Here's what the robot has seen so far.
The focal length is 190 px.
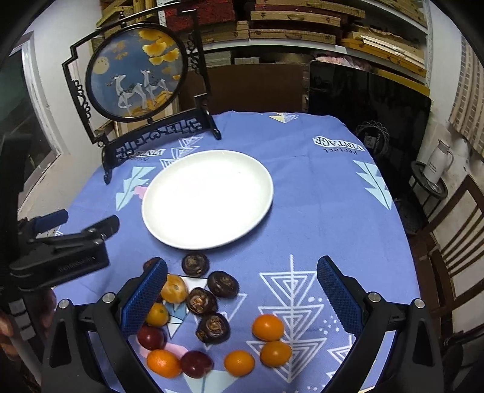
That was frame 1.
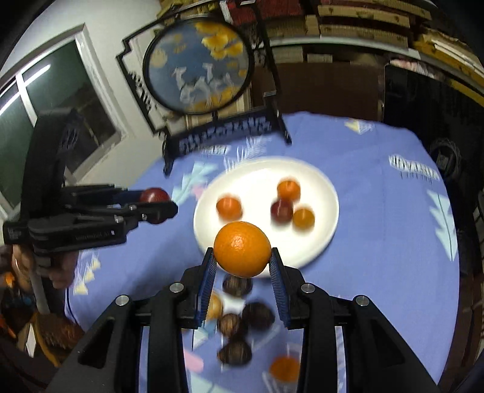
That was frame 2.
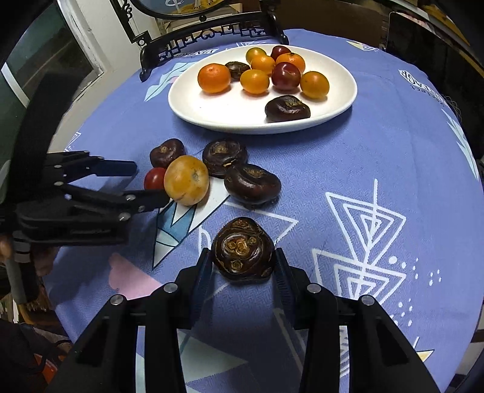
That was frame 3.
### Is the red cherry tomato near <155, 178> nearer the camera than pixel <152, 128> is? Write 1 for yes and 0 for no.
1

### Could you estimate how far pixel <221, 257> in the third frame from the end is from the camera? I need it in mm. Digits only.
285

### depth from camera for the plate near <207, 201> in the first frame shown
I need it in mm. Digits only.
357

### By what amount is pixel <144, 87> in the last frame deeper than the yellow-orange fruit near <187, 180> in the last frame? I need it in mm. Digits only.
184

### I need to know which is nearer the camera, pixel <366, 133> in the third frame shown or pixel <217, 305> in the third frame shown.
pixel <217, 305> in the third frame shown

